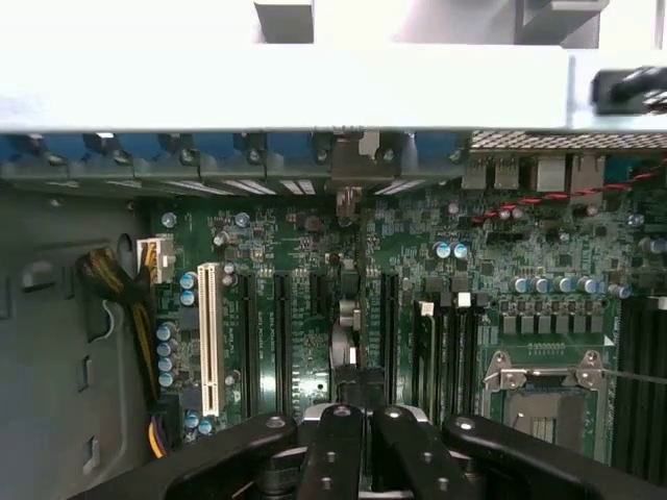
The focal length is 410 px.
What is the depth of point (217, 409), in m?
0.226
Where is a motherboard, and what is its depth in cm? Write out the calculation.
Pixel: (475, 292)
Endpoints: (157, 292), (620, 312)
Size in the image = sqrt((620 - 157)^2 + (312 - 292)^2) = 463 px
Actual size: about 27.3 cm
Distance from the camera = focal length * actual size / size in the image = 410 * 27.3 / 463 = 24.2 cm
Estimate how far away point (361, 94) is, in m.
0.083
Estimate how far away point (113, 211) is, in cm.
20.3
